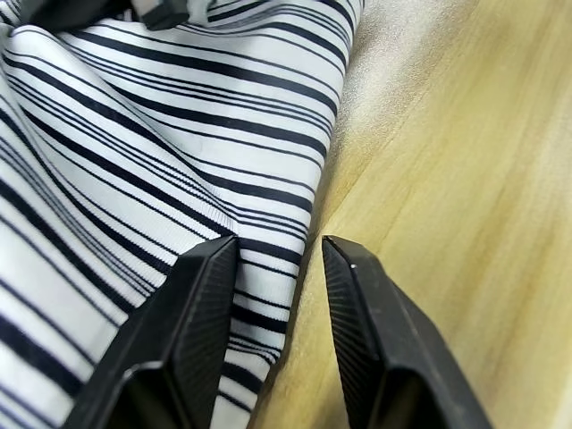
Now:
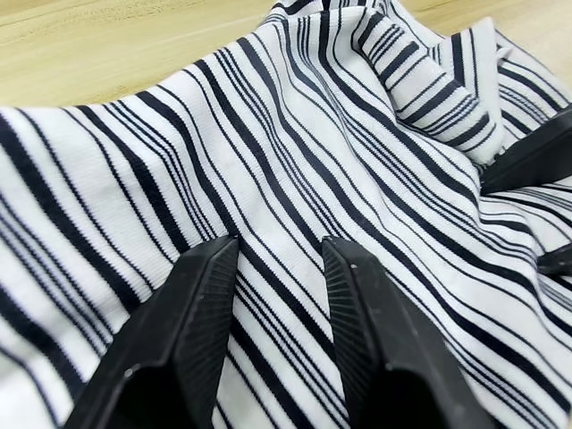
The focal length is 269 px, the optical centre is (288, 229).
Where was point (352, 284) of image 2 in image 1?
on the gripper
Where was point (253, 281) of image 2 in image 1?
moved
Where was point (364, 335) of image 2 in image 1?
on the gripper
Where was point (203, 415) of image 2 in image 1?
on the gripper
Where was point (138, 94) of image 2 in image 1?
out of view
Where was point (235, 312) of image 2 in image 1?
moved
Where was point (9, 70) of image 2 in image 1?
out of view
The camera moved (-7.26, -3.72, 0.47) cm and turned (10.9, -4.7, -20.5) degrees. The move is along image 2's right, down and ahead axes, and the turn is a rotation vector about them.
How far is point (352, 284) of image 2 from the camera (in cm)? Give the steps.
Match in image 1: it moves with the camera, so can't triangulate
Estimated depth ≈ 6.6 cm
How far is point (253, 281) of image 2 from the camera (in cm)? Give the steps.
Match in image 1: it moved, so can't triangulate
Estimated depth ≈ 9.5 cm
